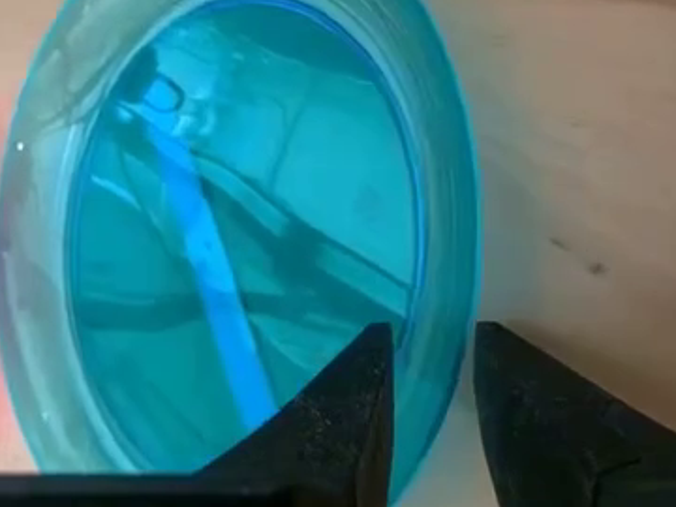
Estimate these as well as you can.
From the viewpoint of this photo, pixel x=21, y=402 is 7.6 in away.
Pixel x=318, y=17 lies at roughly 5.2 in from the camera.
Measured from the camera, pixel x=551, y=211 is 4.0 in away.
